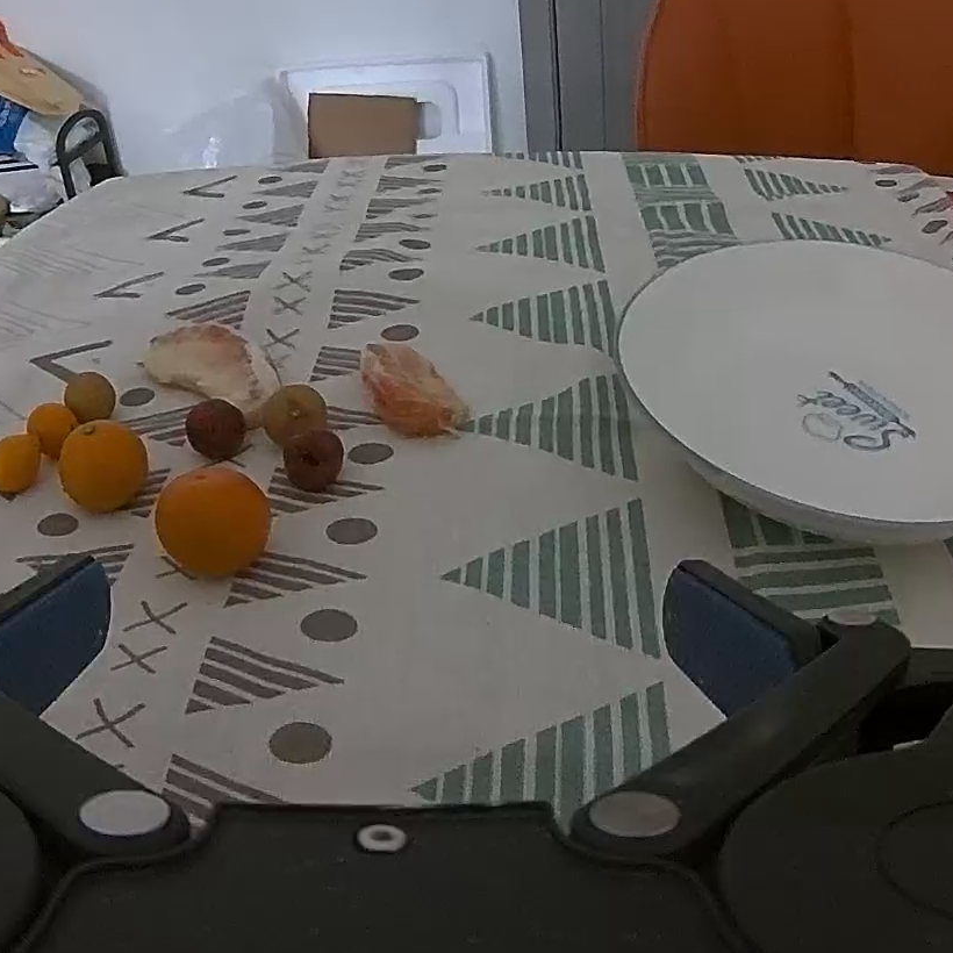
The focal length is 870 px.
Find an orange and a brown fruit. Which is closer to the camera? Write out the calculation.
Orange: pixel (212, 514), depth ≈ 29.9 cm
Brown fruit: pixel (217, 430), depth ≈ 36.6 cm
Depths: 29.9 < 36.6
Closer to the camera: orange
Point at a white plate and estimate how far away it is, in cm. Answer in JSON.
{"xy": [864, 393], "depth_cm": 34.4}
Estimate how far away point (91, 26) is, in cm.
190.4
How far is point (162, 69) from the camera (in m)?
1.933
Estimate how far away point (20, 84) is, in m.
1.855
